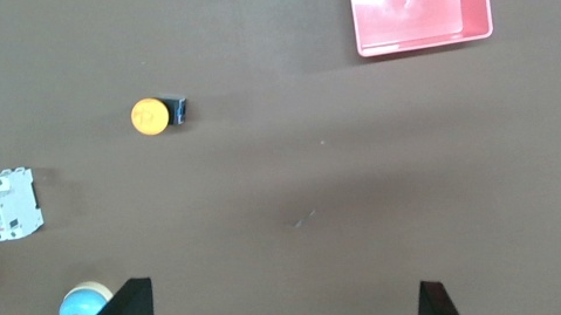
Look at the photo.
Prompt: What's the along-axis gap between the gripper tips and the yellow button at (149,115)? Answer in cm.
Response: The yellow button at (149,115) is 31.2 cm ahead.

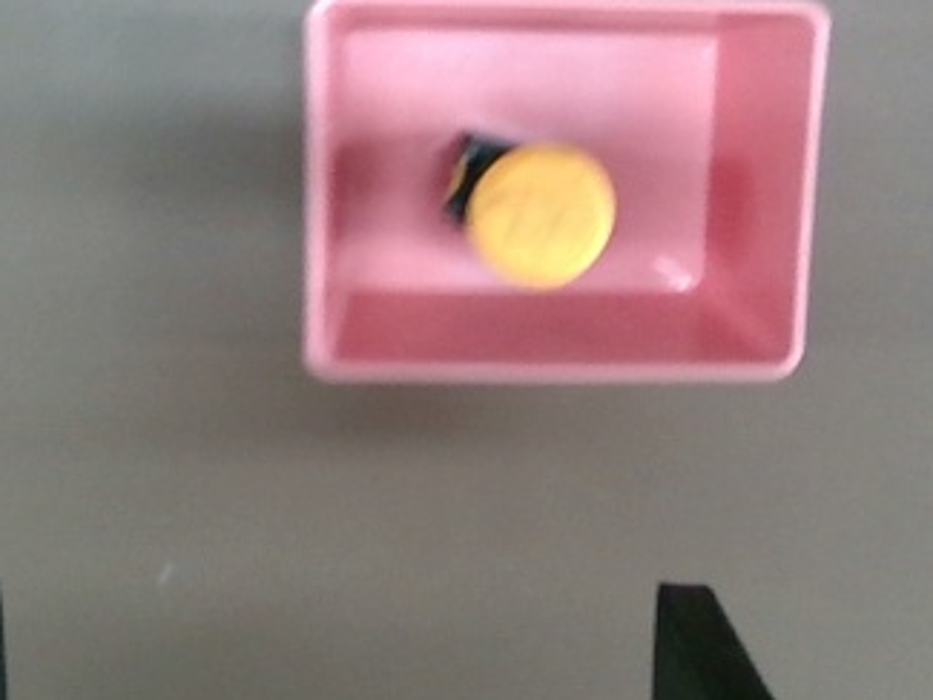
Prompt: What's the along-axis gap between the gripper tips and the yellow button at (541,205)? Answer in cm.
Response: The yellow button at (541,205) is 14.3 cm ahead.

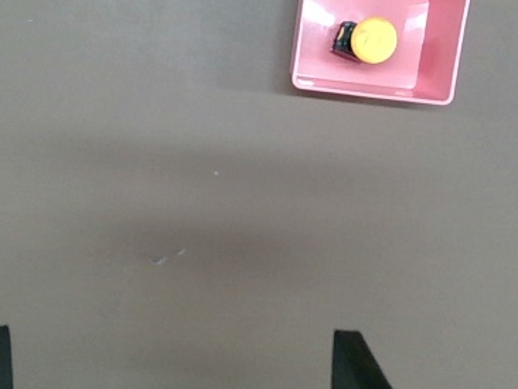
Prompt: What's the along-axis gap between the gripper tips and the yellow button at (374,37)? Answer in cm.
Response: The yellow button at (374,37) is 31.2 cm ahead.

